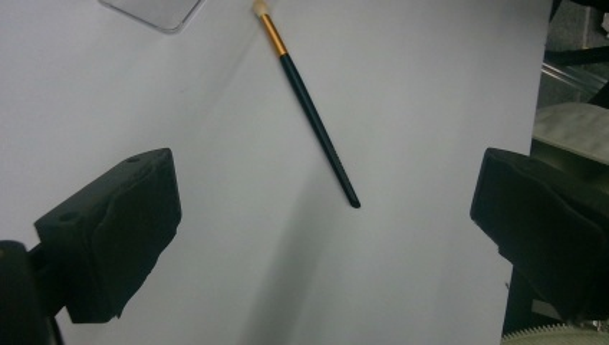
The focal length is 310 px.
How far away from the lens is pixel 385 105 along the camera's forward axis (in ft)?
0.70

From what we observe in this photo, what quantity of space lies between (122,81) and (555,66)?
1427 mm

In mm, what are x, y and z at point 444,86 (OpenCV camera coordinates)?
(102, -63, 227)

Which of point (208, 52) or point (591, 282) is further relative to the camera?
point (208, 52)

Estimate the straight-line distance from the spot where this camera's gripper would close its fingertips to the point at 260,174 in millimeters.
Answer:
84

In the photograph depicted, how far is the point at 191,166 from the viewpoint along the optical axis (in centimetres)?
18.0

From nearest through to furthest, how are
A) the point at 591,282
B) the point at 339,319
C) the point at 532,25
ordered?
the point at 591,282, the point at 339,319, the point at 532,25

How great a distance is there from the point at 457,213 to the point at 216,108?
0.543 feet

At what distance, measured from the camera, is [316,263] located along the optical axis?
0.17 metres

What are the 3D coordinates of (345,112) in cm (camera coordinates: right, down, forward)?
(2.7, -4.0, 20.7)

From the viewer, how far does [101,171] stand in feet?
0.56

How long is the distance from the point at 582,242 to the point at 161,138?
0.616 feet

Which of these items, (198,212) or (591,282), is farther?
(198,212)

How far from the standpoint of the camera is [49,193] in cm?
16.4

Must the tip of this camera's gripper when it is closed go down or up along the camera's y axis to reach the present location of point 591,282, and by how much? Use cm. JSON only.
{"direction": "down", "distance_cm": 2.7}

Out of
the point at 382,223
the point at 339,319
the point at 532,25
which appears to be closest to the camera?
the point at 339,319

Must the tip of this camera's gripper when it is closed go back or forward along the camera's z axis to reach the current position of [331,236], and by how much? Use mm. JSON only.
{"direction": "forward", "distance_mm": 72}

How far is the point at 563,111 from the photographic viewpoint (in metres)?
0.28

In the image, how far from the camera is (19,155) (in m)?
0.17

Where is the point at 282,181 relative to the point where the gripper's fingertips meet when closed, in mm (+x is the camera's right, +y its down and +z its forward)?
(-18, 10, 78)

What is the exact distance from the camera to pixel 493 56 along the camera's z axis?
0.801 ft

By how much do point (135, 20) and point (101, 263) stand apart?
0.20m

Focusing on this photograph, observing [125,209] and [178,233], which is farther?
[178,233]

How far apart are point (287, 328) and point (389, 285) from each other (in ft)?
0.20

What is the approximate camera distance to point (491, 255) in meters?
0.19

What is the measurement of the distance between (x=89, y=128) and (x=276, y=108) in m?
0.11

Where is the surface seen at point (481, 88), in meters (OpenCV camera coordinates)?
(0.133, -0.063, 0.232)
